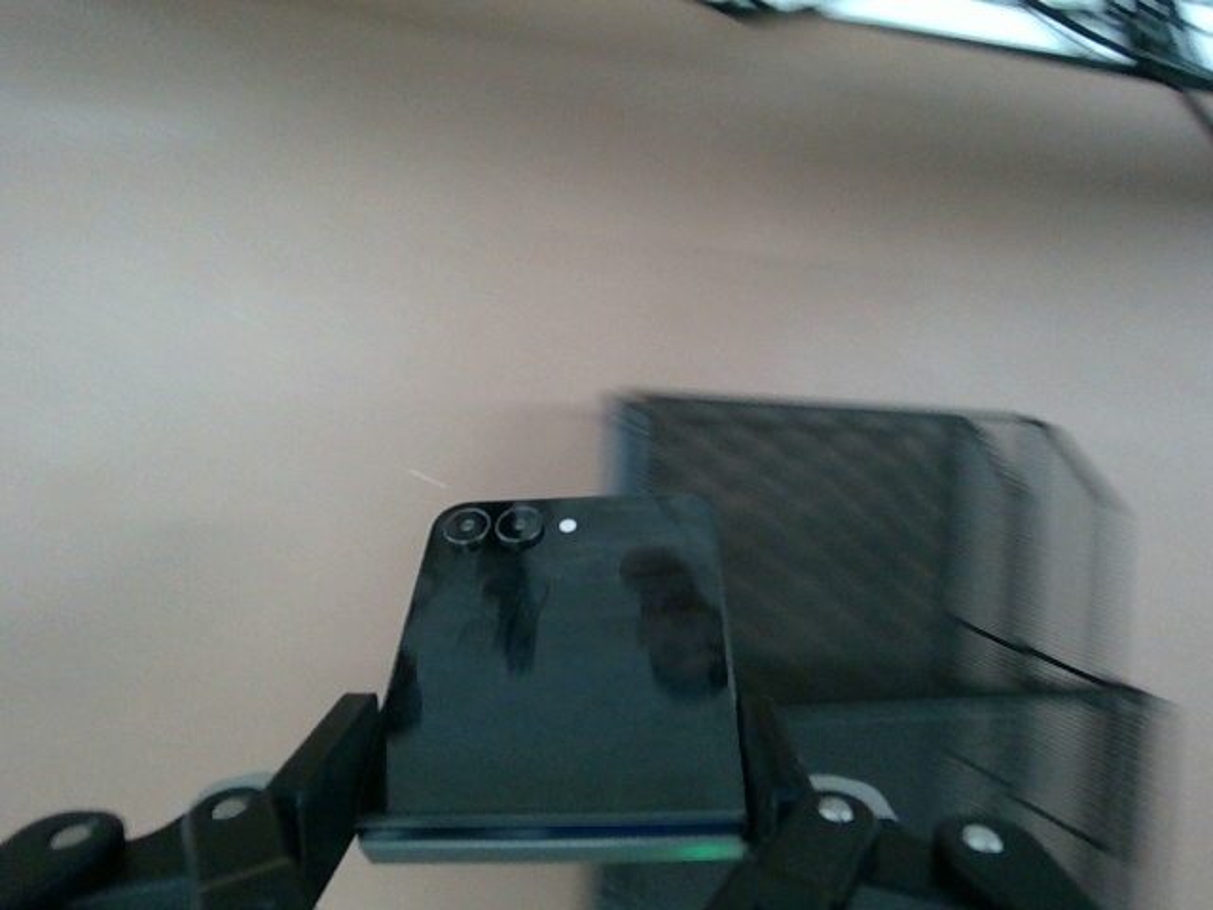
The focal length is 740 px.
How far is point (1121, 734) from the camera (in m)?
0.352
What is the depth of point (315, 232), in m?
0.406
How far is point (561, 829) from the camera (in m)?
0.126
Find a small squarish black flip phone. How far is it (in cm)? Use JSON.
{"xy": [556, 711], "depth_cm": 14.0}
